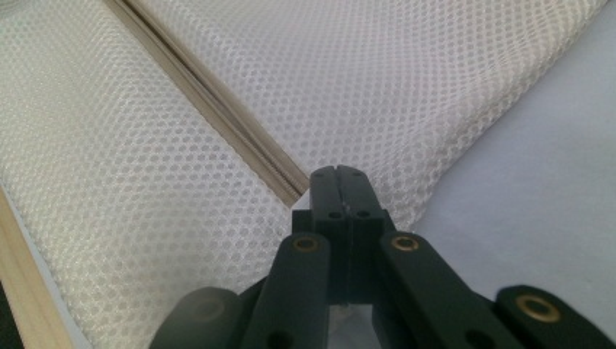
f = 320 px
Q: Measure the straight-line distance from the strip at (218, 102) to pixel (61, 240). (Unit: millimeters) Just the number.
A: 72
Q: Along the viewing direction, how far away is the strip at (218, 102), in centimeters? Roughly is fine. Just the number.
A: 13
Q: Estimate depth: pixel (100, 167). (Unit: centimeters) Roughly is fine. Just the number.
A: 11
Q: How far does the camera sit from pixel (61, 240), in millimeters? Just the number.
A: 98
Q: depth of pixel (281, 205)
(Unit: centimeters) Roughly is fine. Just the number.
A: 10
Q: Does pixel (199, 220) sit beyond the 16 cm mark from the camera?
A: Nope.
